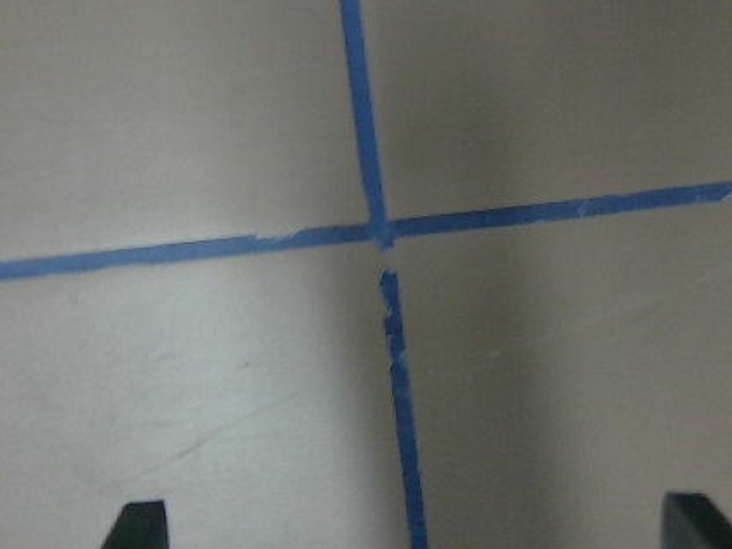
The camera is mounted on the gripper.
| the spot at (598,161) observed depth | 414 millimeters |
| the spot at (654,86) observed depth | 406 millimeters |
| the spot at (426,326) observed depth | 431 millimeters |
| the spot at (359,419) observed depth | 442 millimeters |
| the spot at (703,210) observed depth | 423 millimeters |
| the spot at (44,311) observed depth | 419 millimeters |
